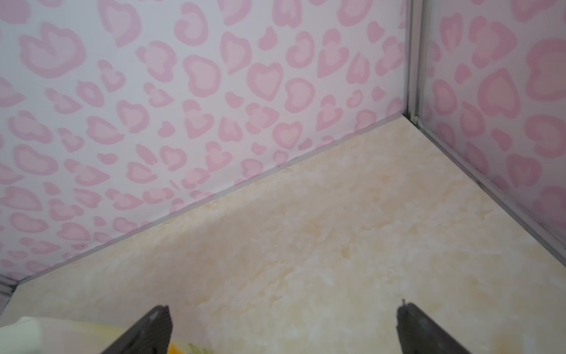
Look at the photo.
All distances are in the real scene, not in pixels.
Euclidean distance pixel 236,249 to pixel 209,121	25.8 centimetres.
pixel 177,247 depth (from camera)	53.1 centimetres.
line length pixel 348,71 to pixel 233,202	37.3 centimetres.
pixel 236,249 camera range	47.4 centimetres.
camera depth of pixel 72,85	41.7 centimetres.
pixel 257,132 depth estimate	54.5 centimetres.
depth reading for pixel 348,71	49.9 centimetres.
pixel 233,202 observed depth	56.1 centimetres.
